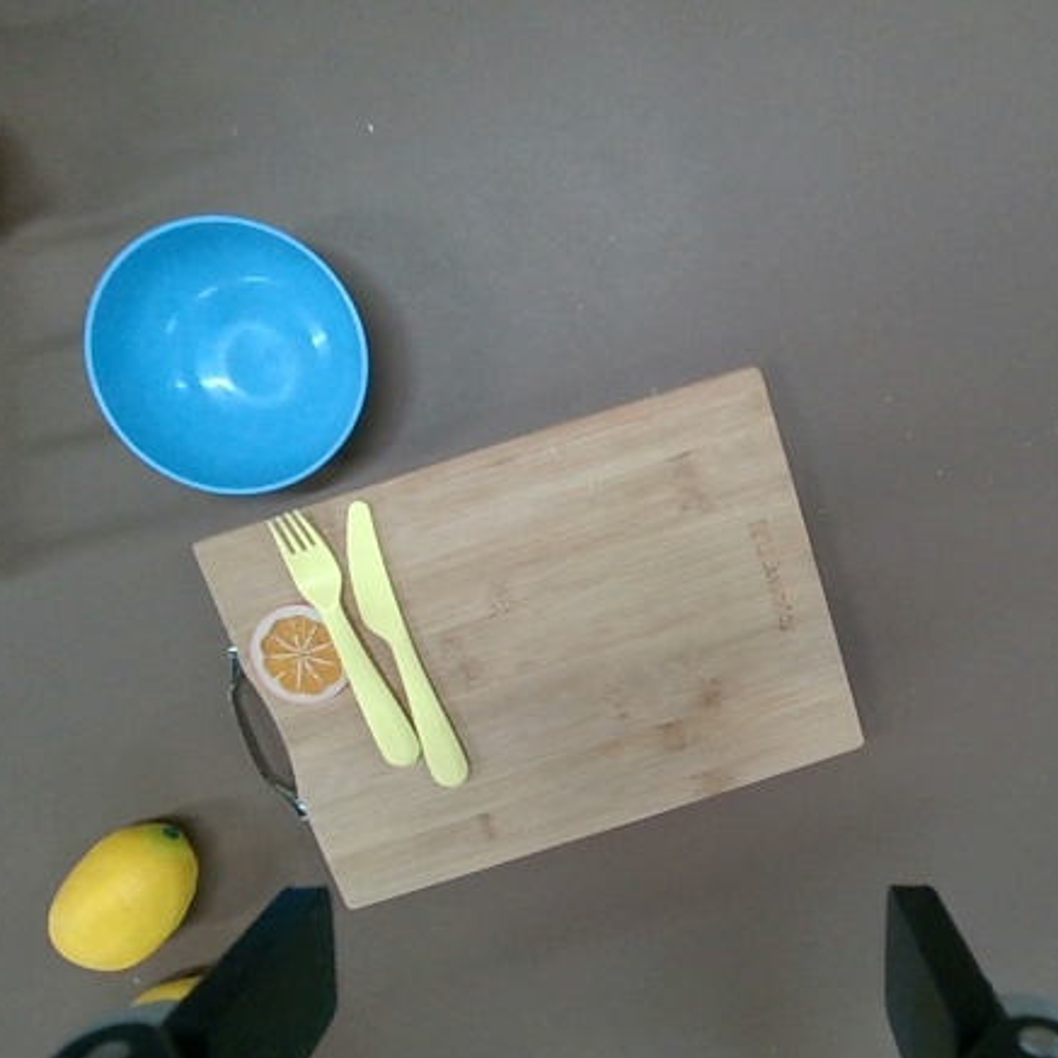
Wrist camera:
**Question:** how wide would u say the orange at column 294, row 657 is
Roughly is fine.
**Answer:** About 0.05 metres across.

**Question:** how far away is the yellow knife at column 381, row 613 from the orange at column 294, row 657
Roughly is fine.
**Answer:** My estimate is 0.06 metres.

